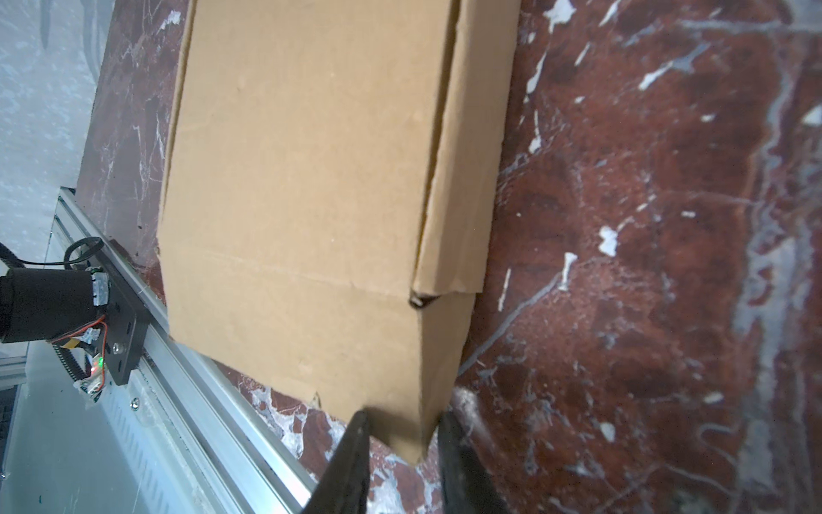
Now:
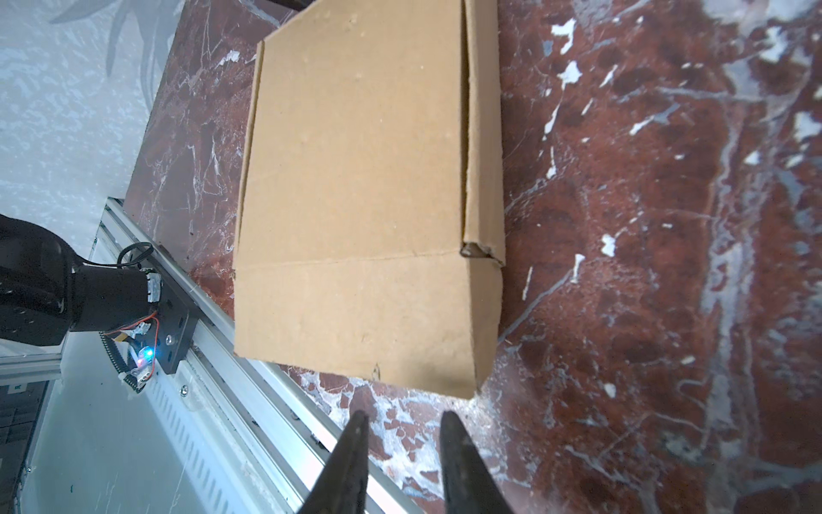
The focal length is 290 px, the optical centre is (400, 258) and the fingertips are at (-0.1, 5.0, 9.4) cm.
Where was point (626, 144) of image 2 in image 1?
[633, 103]
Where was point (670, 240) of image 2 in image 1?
[692, 233]
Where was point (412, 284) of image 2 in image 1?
[350, 319]
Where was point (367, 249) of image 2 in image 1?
[298, 262]
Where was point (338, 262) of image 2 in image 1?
[265, 268]
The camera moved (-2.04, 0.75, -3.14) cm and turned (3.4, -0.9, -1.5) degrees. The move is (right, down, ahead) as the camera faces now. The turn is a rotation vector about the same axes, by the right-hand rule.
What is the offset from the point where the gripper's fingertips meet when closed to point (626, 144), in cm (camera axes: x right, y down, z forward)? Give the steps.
In image 1: (633, 103)
Lens distortion: small
With the camera's turn undone = (633, 103) rotated by (-3.4, 0.9, 1.5) degrees = (637, 129)
Parallax in y = 129 - 144 = -15 px
Pixels from centre = 129 - 258 = -129 px
Depth = (focal length * move down - pixels from centre * move ahead) / parallax = (290 * 0.75 - (-129) * (-3.14)) / (-15) = (217.5 - 405.06) / (-15) = -187.56 / (-15) = 12.5 cm
Right of the camera ~ 9.8 cm
Down from the camera ~ -4.6 cm
Offset = (right, down, depth) - fingertips = (9.8, -4.6, 12.5) - (-0.1, 5.0, 9.4) = (9.9, -9.6, 3.1) cm
Between the fingers? no
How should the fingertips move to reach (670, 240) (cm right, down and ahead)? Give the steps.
In image 1: (692, 233)
Lens distortion: small
With the camera's turn undone = (692, 233) rotated by (-3.4, 0.9, 1.5) degrees = (701, 258)
Parallax in x = 701 - 670 = 31 px
Pixels from centre = 701 - 400 = 301 px
Depth = (focal length * move right - pixels from centre * move ahead) / parallax = (290 * (-2.04) - 301 * (-3.14)) / 31 = (-591.6 - (-945.14)) / 31 = 353.54 / 31 = 11.4 cm
Right of the camera = (x - centre x) * depth / focal length = (670 - 400) * 11.4 / 290 = 10.6 cm
Down from the camera = (y - centre y) * depth / focal length = (240 - 258) * 11.4 / 290 = -0.7 cm
Offset = (right, down, depth) - fingertips = (10.6, -0.7, 11.4) - (-0.1, 5.0, 9.4) = (10.7, -5.7, 2.0) cm
Between the fingers? no
